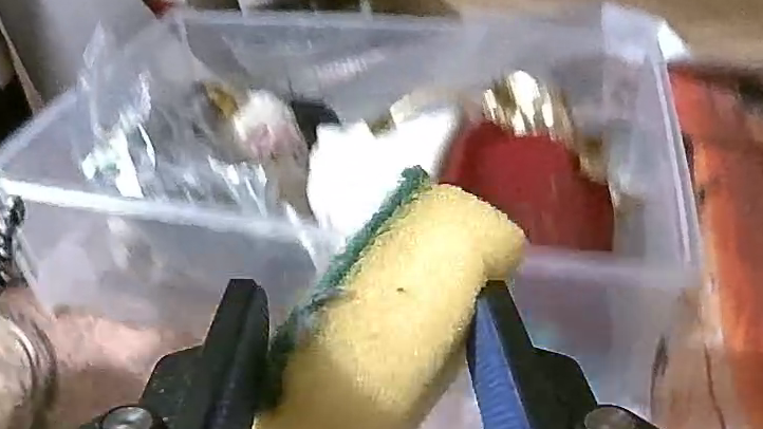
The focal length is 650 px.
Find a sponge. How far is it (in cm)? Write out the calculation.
Location: (365, 355)
Endpoints: (316, 287), (448, 381)
Size in pixels = √((448 - 316)² + (381 - 287)²) = 162 px
Actual size ≈ 3.0 cm
Depth = focal length × actual size / size in pixels = 650 × 3.0 / 162 = 12.0 cm
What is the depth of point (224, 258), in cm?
20.7
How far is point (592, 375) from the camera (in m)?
0.193
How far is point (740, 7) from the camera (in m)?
0.347
